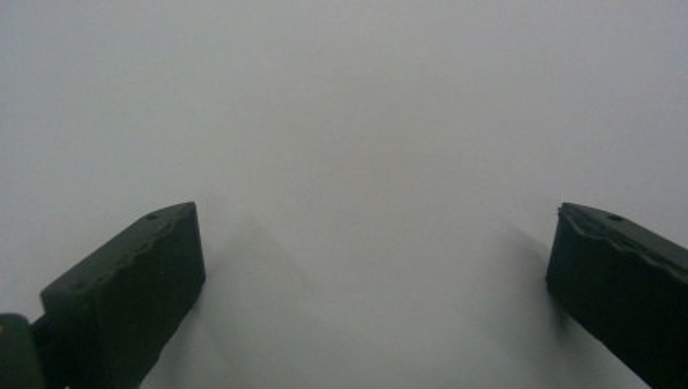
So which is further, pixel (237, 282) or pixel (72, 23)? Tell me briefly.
Farther: pixel (72, 23)
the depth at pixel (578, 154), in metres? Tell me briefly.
Roughly 0.113 m from the viewpoint.
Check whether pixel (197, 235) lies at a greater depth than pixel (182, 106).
no
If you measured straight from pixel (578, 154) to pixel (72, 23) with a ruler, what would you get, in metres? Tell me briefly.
Straight line: 0.196 m.
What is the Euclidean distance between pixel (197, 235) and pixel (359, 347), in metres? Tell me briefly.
Roughly 0.048 m.
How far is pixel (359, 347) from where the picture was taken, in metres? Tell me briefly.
About 0.088 m.
